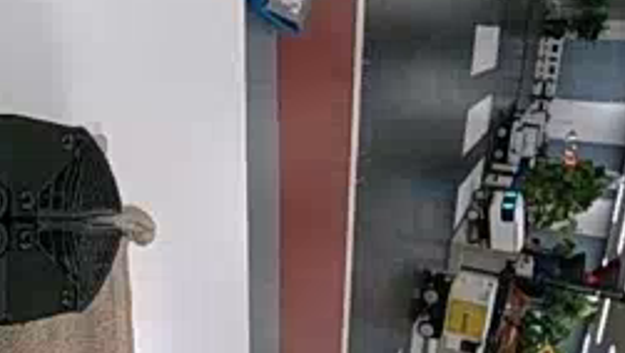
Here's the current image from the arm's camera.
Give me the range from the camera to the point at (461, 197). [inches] It's roughly 272.3 inches from the lens.
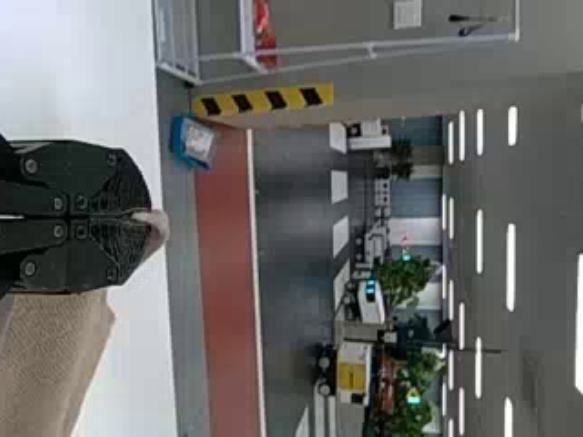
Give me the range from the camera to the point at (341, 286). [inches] It's roughly 296.6 inches from the lens.
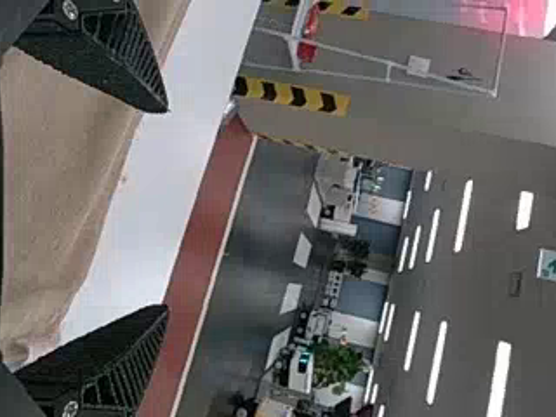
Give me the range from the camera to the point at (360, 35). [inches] It's roughly 90.4 inches from the lens.
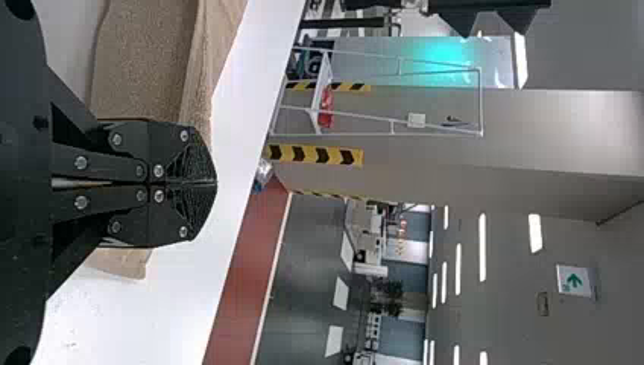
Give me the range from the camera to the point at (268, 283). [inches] It's roughly 121.9 inches from the lens.
